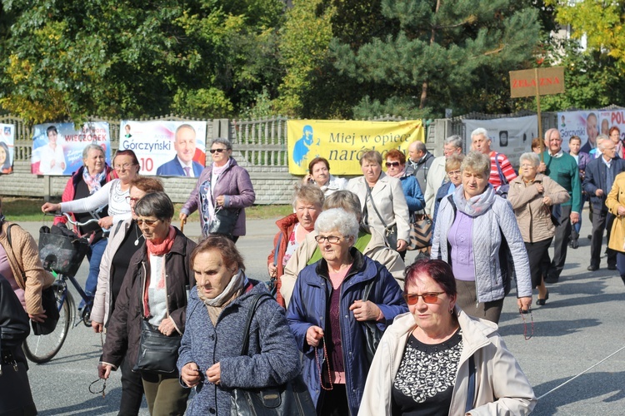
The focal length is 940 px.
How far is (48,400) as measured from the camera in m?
7.33

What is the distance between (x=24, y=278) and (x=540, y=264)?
21.1 ft

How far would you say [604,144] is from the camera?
14.1m

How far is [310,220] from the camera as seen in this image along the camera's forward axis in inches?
269

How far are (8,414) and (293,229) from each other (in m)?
2.83

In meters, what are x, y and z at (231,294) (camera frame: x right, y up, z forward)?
(-0.37, -0.40, 4.33)

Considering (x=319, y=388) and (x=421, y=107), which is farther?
(x=421, y=107)

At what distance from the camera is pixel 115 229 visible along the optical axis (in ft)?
21.0

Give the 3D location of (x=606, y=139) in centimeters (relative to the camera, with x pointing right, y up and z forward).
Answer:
(443, 104, 1423)

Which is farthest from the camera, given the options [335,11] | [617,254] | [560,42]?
[560,42]

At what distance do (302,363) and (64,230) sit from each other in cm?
404

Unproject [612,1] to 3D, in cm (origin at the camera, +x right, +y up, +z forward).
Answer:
(944, 651, 2970)

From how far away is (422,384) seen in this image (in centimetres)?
401

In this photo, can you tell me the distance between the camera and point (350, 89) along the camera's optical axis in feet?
95.0

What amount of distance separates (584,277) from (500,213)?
676 centimetres

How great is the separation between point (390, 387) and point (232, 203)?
20.4ft

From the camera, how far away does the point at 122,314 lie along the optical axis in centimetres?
562

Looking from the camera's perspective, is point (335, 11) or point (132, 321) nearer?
point (132, 321)

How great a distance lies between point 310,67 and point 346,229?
2721 cm

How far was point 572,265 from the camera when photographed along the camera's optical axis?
47.1ft

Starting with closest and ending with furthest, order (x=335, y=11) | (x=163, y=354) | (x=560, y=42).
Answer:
(x=163, y=354), (x=335, y=11), (x=560, y=42)

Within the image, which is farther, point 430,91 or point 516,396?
point 430,91

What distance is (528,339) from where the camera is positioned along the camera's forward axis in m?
9.41
